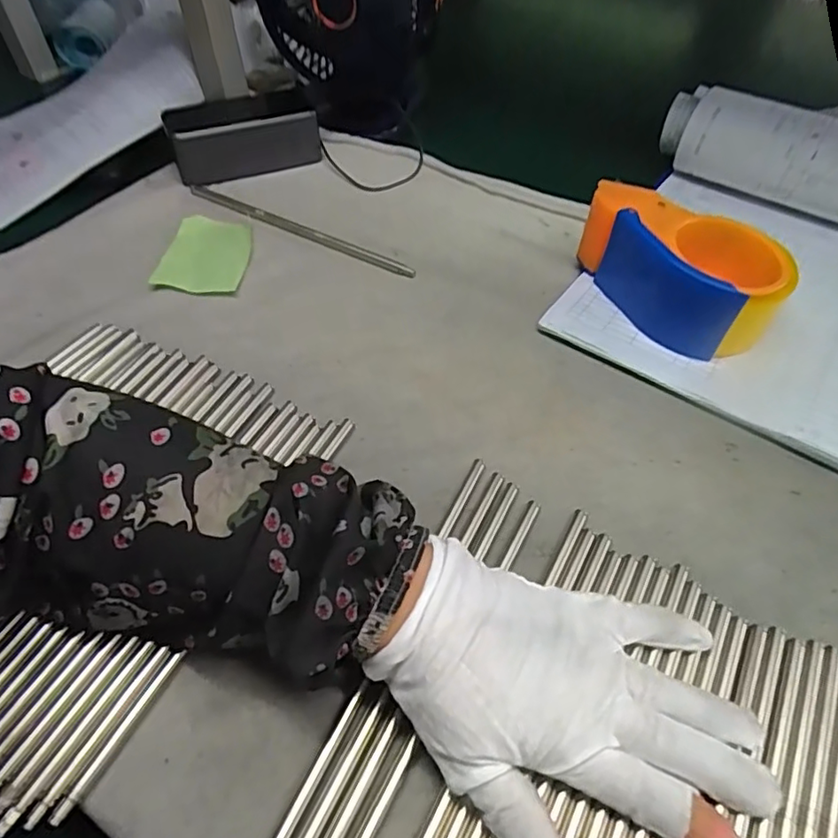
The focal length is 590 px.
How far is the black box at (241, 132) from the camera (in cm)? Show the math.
Edges: (173, 151), (317, 121)
True span ≈ 13.3 cm
Apparent span = √((317 − 173)² + (151 − 121)²) = 147 px
Depth = focal length × true span / apparent span = 590 × 13.3 / 147 = 53.4 cm
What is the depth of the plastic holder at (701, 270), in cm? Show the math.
Edges: (586, 217), (793, 292)
True span ≈ 15.6 cm
Apparent span = √((793 − 586)² + (292 − 217)²) = 220 px
Depth = focal length × true span / apparent span = 590 × 15.6 / 220 = 41.8 cm
